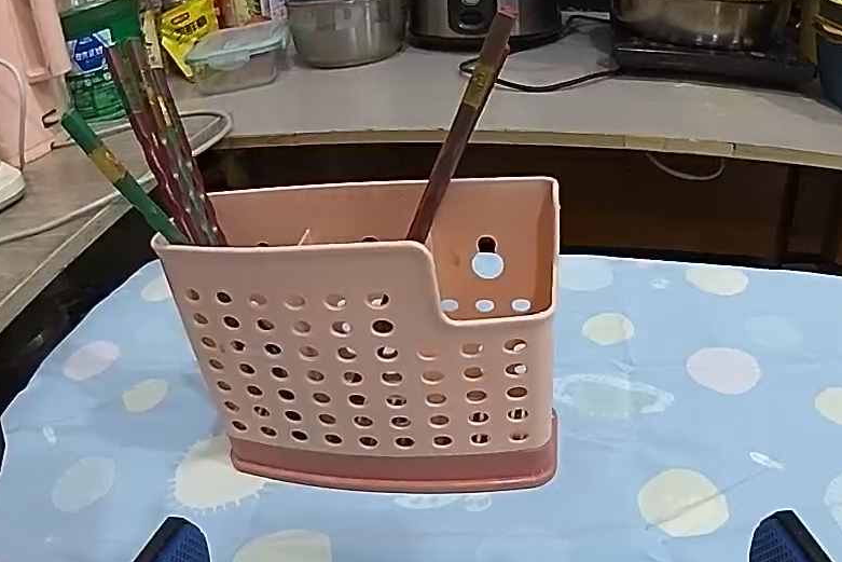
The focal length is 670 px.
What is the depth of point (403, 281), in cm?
27.3
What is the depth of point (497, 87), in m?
0.782
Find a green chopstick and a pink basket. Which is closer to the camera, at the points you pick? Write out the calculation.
Green chopstick: at (107, 161), depth ≈ 23.9 cm
Pink basket: at (358, 356), depth ≈ 29.9 cm
Compare the depths: 23.9 < 29.9
Closer: green chopstick
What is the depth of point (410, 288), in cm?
27.5
